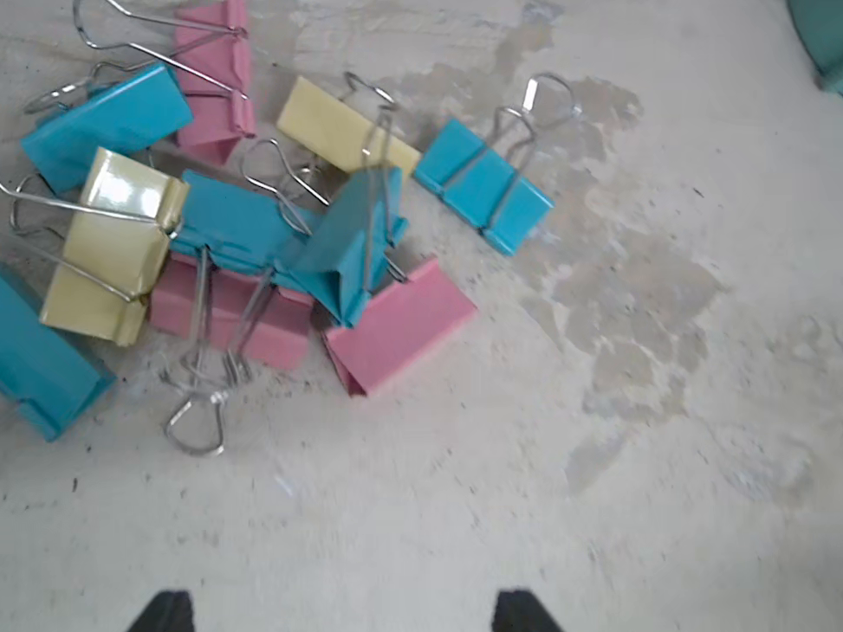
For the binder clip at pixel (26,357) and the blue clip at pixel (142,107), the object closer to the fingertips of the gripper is the binder clip.
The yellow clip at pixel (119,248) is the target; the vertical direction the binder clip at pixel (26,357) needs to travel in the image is up.
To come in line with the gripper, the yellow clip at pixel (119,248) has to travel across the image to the right.
